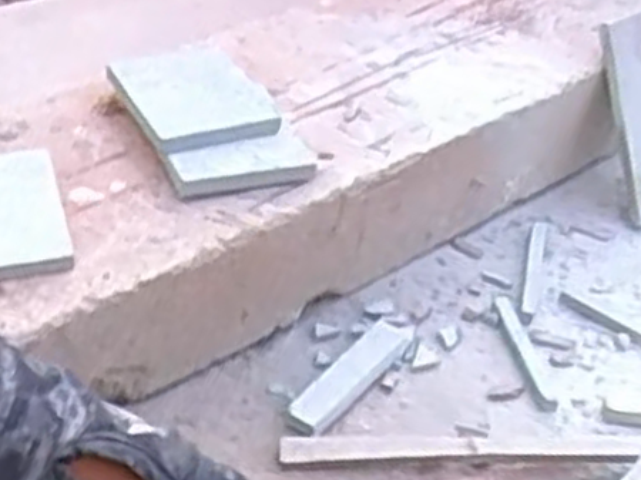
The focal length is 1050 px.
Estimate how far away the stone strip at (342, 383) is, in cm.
64.1
